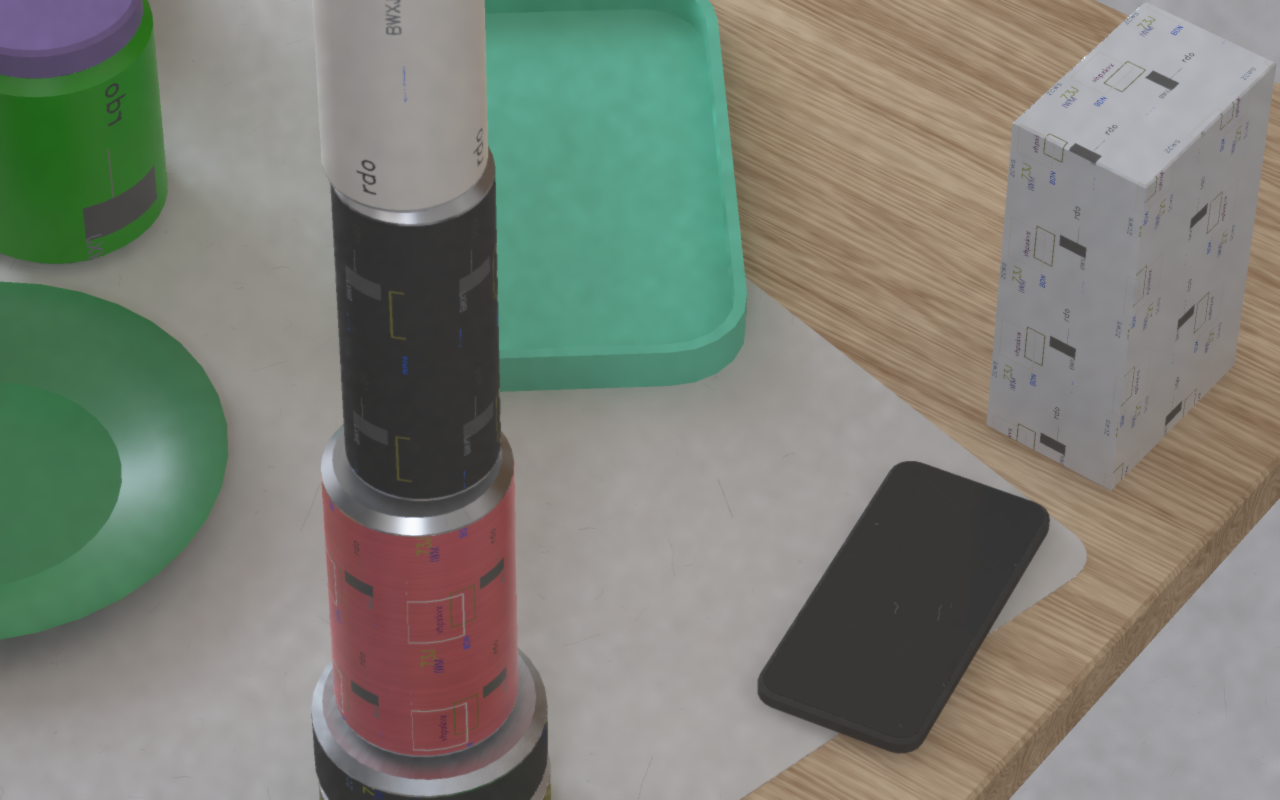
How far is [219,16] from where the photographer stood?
198.9 centimetres

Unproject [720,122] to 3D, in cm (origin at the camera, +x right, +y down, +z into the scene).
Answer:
(3.4, -11.9, 191.2)

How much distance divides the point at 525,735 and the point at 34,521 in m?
0.27

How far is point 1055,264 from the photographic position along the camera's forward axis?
1726mm

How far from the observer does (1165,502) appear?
1780mm

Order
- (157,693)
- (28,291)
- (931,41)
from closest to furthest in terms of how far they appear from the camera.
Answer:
(157,693)
(28,291)
(931,41)

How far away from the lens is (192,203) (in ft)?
6.24

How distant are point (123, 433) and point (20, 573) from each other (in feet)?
0.27

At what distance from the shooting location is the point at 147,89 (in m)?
1.84

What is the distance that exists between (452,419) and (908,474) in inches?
13.50

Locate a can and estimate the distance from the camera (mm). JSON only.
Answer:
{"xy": [421, 608], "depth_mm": 1528}

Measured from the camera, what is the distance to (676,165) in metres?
1.92

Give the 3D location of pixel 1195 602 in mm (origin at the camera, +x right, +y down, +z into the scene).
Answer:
(345, 126, 2777)

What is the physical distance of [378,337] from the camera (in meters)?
1.45

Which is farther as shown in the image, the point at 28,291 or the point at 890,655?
the point at 28,291

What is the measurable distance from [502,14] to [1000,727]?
46.0 centimetres

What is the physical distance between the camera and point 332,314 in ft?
6.08

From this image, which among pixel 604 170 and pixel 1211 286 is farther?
pixel 604 170

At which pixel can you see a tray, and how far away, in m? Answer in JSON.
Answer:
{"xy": [612, 194], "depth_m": 1.902}
